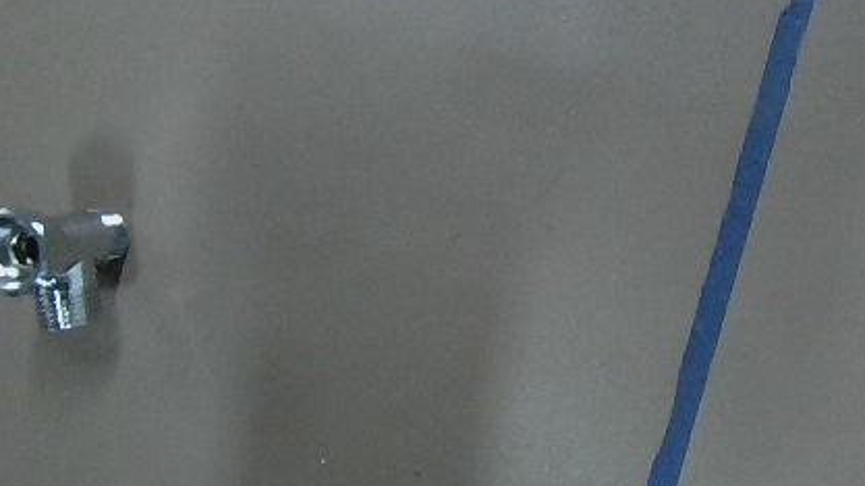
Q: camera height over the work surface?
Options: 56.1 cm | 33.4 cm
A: 33.4 cm
